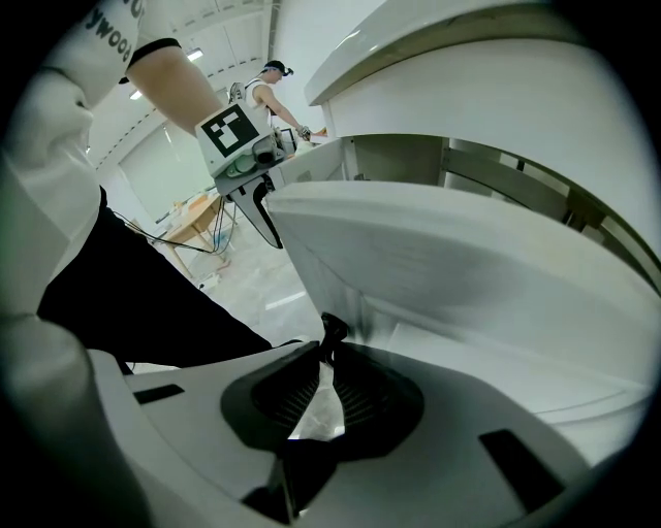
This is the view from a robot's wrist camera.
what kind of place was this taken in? it's a bright indoor room with white walls and a pale, shiny floor.
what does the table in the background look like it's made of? it looks like it's made of light-coloured wood.
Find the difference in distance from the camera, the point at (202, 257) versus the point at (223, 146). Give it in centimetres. Roughly 134.4 centimetres.
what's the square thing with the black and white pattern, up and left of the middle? a fiducial marker on a hand-held gripper
